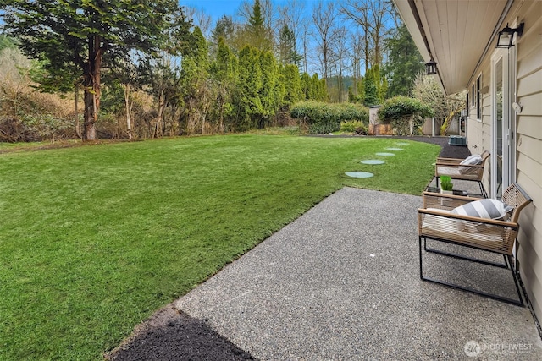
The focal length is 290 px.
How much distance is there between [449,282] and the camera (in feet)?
7.21

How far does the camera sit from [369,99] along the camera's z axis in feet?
65.9

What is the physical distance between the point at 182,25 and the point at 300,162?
9995 mm

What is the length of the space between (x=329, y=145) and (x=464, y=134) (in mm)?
6078

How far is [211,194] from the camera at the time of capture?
459 cm

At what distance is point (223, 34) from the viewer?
2114 cm

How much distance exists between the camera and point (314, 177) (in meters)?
5.58

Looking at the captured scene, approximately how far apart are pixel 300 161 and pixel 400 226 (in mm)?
4163

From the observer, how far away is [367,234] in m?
3.09

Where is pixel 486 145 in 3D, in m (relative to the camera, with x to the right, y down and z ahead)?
(3.40, -0.55, 4.61)

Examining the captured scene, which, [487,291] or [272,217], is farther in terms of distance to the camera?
[272,217]

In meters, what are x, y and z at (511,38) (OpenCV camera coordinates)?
(1.99, -1.18, 2.42)

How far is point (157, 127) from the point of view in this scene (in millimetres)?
13133

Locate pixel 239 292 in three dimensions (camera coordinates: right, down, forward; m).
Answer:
(-0.23, 0.81, 2.13)

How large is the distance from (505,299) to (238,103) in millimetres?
15316

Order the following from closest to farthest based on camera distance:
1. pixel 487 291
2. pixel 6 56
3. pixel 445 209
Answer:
pixel 487 291 < pixel 445 209 < pixel 6 56

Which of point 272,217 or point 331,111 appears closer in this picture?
point 272,217

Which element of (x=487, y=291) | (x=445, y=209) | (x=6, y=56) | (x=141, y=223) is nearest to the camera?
(x=487, y=291)

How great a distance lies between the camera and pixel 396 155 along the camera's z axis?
26.3 ft

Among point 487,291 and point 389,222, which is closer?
point 487,291

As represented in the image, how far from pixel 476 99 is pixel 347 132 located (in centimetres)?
920

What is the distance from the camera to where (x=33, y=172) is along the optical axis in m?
6.14

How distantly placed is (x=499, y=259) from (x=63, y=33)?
43.1 feet
